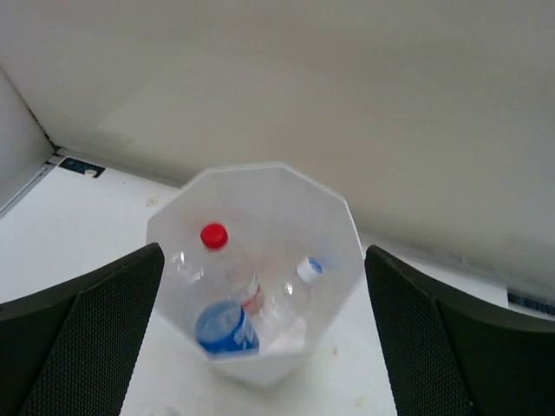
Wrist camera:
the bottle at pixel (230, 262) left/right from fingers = 57 mm left
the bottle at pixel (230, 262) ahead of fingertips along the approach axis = 151 mm
